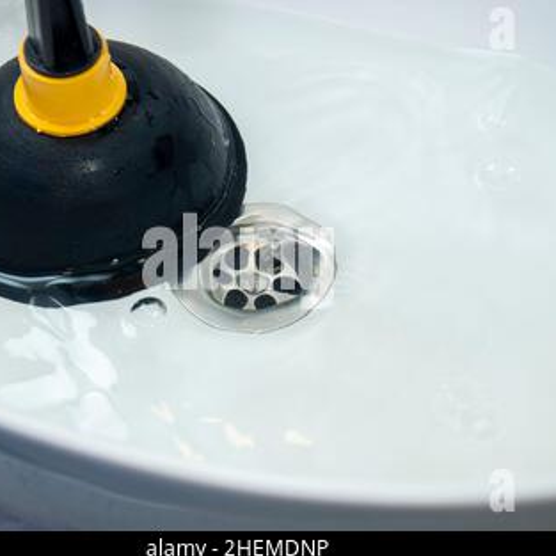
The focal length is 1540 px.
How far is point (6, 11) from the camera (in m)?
0.740
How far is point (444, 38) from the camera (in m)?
0.705
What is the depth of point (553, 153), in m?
0.676
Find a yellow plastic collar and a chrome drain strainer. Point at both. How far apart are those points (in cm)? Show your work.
Yellow plastic collar: pixel (71, 98), depth ≈ 58.2 cm
Chrome drain strainer: pixel (262, 272), depth ≈ 66.4 cm
Offset across the image ≈ 9.8 cm
Depth offset = 66.4 - 58.2 = 8.2 cm
Distance = sqrt(offset across the image^2 + depth offset^2) = sqrt(9.8^2 + 8.2^2) = 12.8 cm
